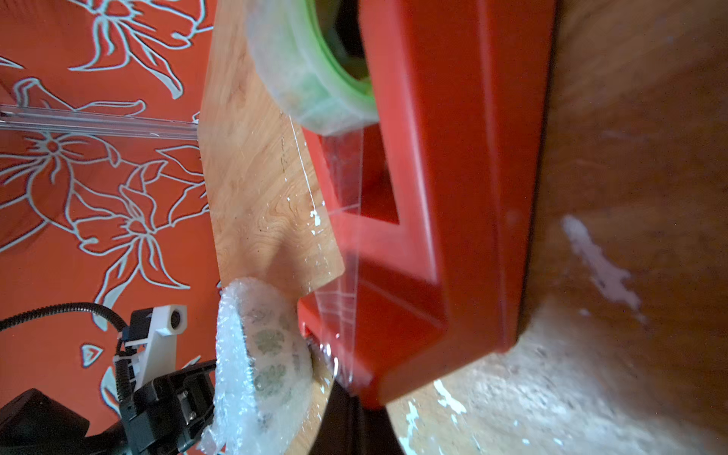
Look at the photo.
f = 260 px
What is the distance between the camera and the spot at x=498, y=363?

About 4.1 inches.

Which is further off, the spot at x=493, y=386 or the spot at x=84, y=315?

It would be the spot at x=84, y=315.

Of the spot at x=193, y=390 and the spot at x=608, y=99, which one is farther from the camera?

The spot at x=193, y=390 is more distant.

Report the depth value at the spot at x=148, y=417.

Estimated at 9.1 inches.

How far from the camera would you say the spot at x=551, y=69 is?

Close to 3.1 inches.

Could you tell me how far apart the spot at x=493, y=386 and the spot at x=498, y=363 really are?

It's about 0.4 inches.

Estimate the distance that separates the spot at x=148, y=417 and the spot at x=84, y=315.

Estimated: 20.3 inches.

need distance the spot at x=608, y=99 to the spot at x=193, y=390

14.5 inches or so.

